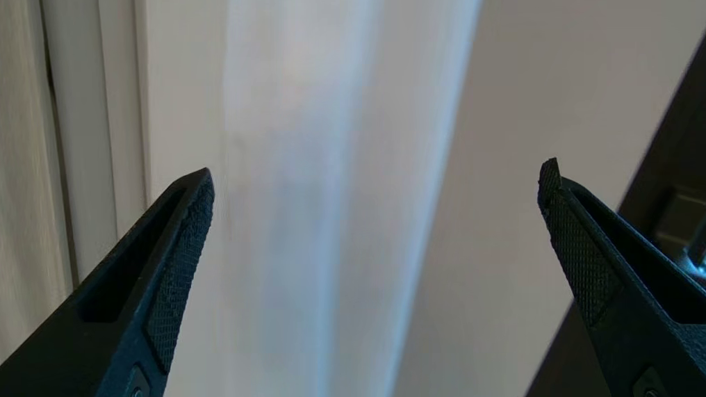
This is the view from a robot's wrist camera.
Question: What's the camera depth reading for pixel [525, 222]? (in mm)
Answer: about 335mm

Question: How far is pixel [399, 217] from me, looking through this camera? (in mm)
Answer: about 366mm

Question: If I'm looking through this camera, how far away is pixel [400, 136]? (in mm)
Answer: about 334mm

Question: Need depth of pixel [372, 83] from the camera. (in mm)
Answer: about 314mm

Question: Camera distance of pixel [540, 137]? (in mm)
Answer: about 308mm

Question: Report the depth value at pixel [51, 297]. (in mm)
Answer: about 362mm

